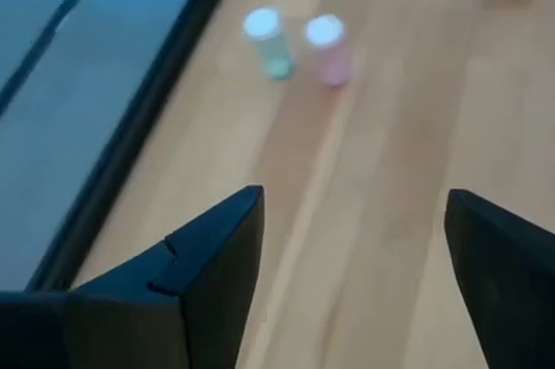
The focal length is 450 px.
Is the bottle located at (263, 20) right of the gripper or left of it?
left
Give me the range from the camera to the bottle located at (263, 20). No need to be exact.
14 in
